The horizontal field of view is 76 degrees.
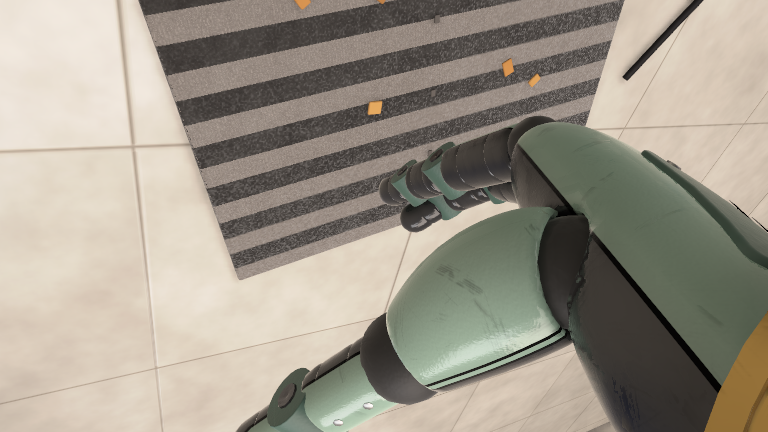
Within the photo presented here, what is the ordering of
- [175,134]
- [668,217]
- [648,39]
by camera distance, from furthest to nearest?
[648,39] > [175,134] > [668,217]

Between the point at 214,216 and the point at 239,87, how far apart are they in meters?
0.23

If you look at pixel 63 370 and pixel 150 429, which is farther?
pixel 150 429

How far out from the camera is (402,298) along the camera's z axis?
0.09 m

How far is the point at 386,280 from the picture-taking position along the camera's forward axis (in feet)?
3.57

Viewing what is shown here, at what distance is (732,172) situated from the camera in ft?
4.94

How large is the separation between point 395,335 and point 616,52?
1.01m

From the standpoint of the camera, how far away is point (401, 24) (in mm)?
696

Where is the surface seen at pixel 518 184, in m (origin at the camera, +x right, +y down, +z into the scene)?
(0.028, -0.006, 0.101)

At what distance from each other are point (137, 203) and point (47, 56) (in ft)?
0.75

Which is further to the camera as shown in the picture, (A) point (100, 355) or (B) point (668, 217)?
(A) point (100, 355)

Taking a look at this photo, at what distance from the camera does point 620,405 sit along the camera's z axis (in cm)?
6.0

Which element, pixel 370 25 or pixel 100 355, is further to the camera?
pixel 100 355

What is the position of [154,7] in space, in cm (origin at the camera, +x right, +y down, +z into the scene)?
(-25.9, -23.5, 55.1)

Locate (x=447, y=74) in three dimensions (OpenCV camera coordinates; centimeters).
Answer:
(10.2, -22.8, 78.7)

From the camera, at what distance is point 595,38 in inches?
34.54

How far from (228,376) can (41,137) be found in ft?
2.13

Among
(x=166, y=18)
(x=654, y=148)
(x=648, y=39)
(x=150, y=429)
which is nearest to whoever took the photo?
(x=166, y=18)

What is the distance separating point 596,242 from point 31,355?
974 millimetres

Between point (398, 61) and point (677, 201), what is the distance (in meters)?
0.70

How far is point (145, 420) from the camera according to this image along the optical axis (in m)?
1.04

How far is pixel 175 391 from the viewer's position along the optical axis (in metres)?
1.02

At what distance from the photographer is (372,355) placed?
94mm
